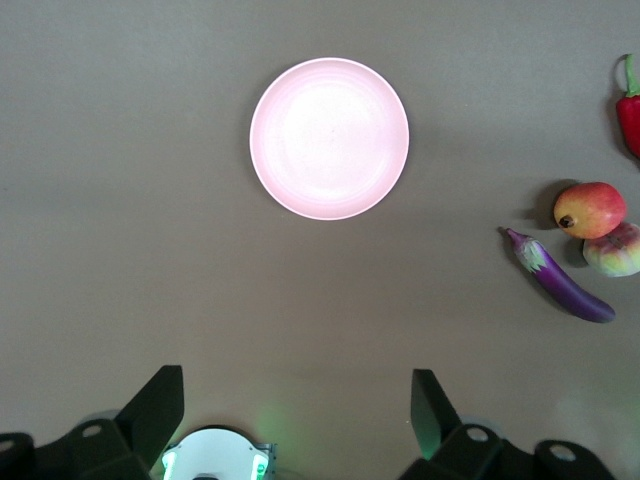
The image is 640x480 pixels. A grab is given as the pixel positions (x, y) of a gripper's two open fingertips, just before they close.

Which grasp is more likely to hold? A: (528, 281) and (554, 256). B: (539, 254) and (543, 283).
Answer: A

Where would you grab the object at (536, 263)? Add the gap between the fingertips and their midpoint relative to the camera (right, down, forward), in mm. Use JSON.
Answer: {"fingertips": [[534, 290], [564, 263]], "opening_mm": 59, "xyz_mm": [349, 51, 594]}

